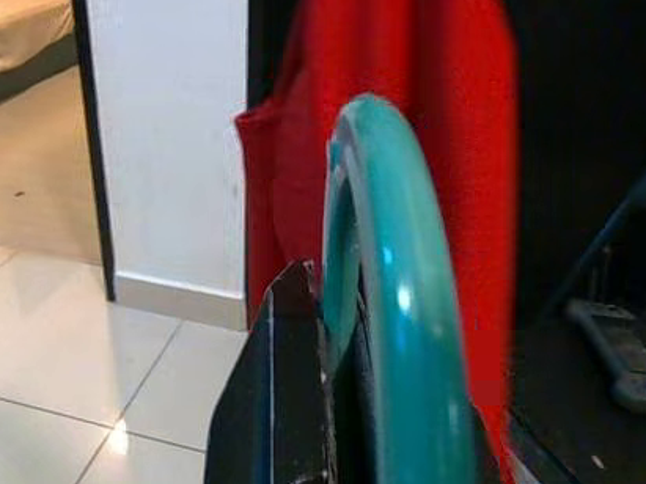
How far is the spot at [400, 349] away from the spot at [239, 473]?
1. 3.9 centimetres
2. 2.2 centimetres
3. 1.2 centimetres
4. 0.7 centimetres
2

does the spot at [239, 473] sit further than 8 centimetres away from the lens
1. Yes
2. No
2

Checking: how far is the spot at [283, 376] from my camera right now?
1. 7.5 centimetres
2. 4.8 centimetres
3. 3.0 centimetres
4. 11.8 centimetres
1

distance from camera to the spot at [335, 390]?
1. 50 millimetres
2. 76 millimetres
2

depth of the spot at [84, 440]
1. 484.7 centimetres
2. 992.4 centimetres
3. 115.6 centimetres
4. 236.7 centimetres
3

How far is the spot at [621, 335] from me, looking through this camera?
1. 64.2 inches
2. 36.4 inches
2

